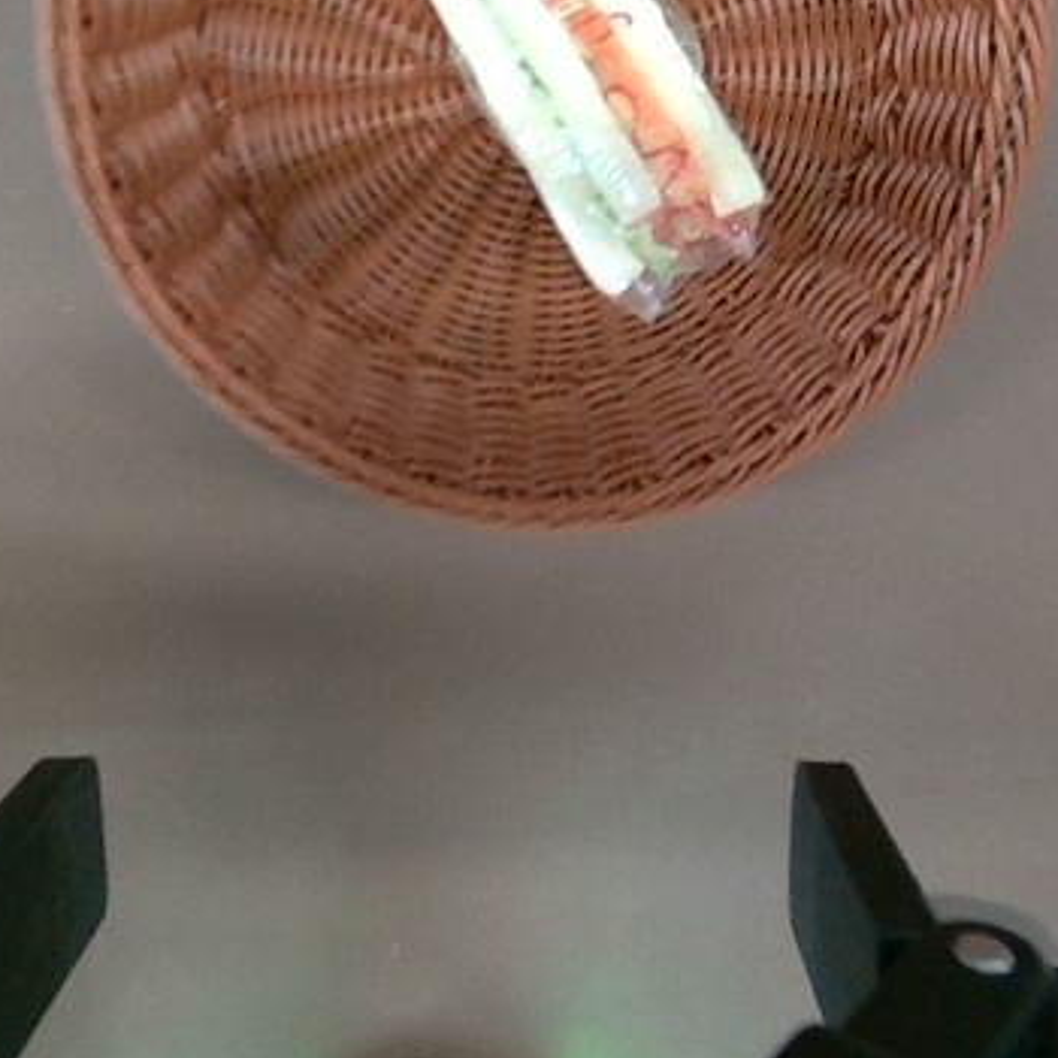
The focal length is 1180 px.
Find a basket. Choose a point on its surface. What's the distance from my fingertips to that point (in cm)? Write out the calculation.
Where the fingertips would meet: at (456, 778), depth ≈ 16.3 cm
Basket: at (303, 204), depth ≈ 40.3 cm
Forward = object depth − fingertip depth = 40.3 − 16.3 = 24.0 cm
Right of the fingertips ≈ -7.0 cm
Down from the fingertips ≈ -12.1 cm
Straight-line distance = √(forward² + right² + down²) = √(24.0² + (-7.0)² + (-12.1)²) = 27.8 cm
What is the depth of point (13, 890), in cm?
12.3
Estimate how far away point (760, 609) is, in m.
0.474
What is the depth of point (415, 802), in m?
0.517
